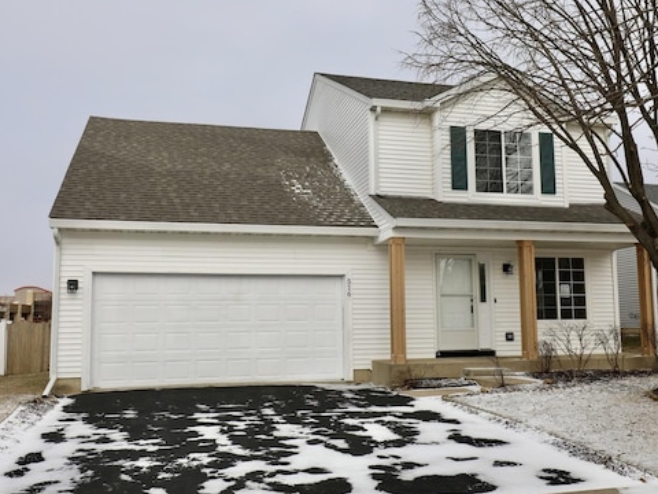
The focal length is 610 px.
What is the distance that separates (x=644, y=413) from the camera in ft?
23.6

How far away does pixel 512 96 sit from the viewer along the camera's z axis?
13.1 m

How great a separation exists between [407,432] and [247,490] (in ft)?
8.53

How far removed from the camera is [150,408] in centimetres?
876

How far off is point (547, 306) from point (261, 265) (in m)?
6.03

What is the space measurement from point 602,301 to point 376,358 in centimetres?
516

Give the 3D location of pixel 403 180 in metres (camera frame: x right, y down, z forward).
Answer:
(1.55, -1.38, 12.75)

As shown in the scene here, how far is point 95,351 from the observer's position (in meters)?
10.7

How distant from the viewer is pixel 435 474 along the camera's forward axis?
17.1 ft

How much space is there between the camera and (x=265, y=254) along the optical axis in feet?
38.1

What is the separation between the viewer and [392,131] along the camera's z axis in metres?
12.8

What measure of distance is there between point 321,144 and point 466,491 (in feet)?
40.6

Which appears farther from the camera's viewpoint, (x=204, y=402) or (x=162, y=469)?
(x=204, y=402)

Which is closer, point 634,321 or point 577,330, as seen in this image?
point 577,330

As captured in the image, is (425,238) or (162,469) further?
(425,238)

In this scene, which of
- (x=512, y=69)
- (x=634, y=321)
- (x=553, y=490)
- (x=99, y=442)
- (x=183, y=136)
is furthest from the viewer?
(x=634, y=321)

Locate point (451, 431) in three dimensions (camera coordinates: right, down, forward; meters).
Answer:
(1.40, 2.10, 6.93)

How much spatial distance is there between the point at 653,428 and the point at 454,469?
2.71 metres

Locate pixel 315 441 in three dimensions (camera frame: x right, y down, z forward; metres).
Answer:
(-0.14, 2.08, 6.52)

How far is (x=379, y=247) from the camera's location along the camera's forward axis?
1212cm

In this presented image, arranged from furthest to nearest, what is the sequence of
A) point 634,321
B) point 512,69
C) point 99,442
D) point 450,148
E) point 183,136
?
point 634,321
point 183,136
point 450,148
point 512,69
point 99,442

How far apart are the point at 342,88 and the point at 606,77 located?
7794 millimetres

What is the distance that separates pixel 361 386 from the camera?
11.0m
